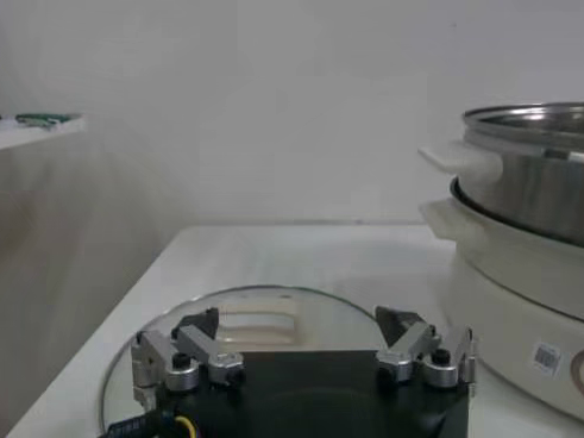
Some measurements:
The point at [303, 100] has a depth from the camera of 0.657 metres.
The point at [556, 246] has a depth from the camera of 0.273 metres.
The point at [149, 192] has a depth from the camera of 0.726 metres.
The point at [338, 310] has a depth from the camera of 0.451 metres.
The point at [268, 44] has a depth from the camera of 0.632 metres.
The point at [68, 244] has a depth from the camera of 0.772 metres.
